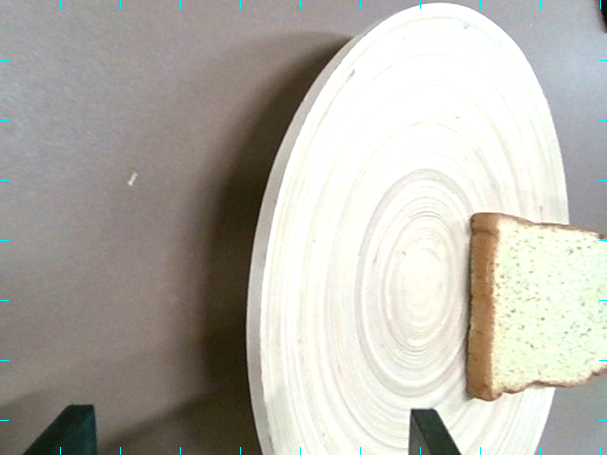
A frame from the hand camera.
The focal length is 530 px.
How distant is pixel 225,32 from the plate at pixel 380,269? 5.6in or so.
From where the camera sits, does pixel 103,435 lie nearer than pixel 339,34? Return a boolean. true
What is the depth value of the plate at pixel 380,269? Depth: 11.2in.
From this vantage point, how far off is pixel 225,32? 9.0in from the camera.
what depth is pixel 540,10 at Around 17.9in.
